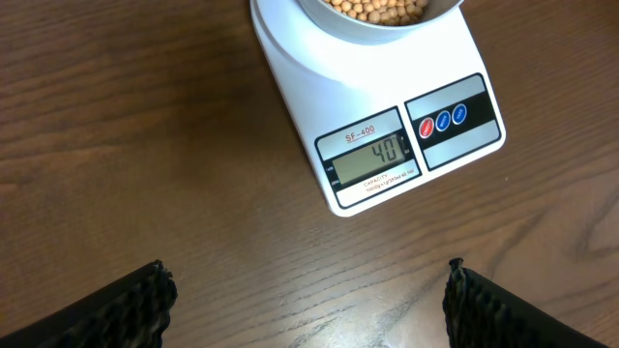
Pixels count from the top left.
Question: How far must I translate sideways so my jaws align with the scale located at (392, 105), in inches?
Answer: I'd say 2.3 inches right.

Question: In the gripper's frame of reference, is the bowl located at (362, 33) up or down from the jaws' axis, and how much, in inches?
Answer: Move 2.6 inches up.

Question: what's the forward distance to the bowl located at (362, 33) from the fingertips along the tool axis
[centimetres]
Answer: About 11.9 centimetres along the axis.

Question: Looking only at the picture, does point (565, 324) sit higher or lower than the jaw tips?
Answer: In the picture, point (565, 324) appears lower than the jaw tips.

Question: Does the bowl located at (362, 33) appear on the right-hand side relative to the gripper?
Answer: Yes

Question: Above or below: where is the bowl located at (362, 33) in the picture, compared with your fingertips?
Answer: In the picture, the bowl located at (362, 33) is above the fingertips.

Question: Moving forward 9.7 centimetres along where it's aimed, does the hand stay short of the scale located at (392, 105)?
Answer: Yes

